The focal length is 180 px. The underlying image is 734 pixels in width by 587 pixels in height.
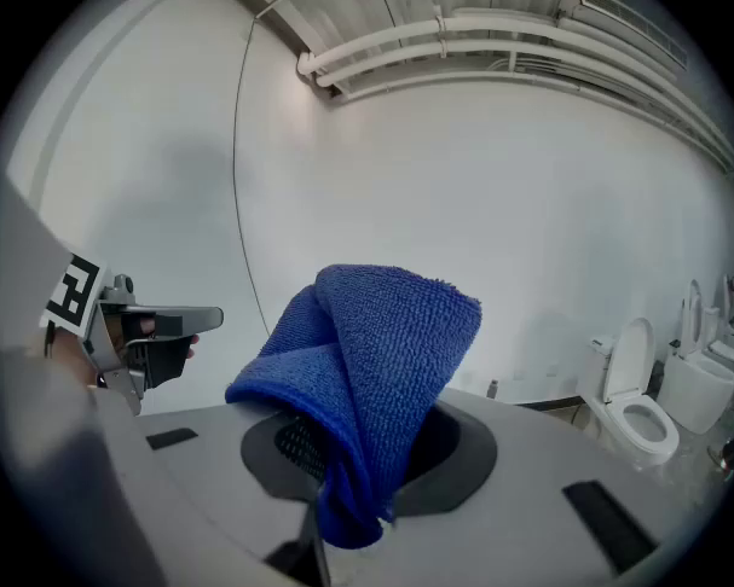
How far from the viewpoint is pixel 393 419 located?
6.9 centimetres

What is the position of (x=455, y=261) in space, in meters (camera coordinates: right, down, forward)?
(0.538, -0.196, 1.037)

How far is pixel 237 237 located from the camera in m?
0.584

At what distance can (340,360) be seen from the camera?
3.50 inches

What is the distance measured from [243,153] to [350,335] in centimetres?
88.1

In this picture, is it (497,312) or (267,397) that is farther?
(497,312)

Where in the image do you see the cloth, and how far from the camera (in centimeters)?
(373,362), 7.5 centimeters

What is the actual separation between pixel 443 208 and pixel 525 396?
1.450 m

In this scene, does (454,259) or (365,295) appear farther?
(454,259)

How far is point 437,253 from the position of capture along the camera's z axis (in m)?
1.068

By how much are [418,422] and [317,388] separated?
0.154ft

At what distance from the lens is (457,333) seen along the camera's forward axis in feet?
0.222

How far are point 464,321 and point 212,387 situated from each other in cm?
76.2

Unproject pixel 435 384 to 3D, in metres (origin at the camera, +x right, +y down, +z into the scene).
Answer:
(0.027, 0.036, 0.064)

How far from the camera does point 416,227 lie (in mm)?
1085

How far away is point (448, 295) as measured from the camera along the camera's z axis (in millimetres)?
69

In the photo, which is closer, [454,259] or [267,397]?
[267,397]

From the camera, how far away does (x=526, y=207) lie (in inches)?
32.30
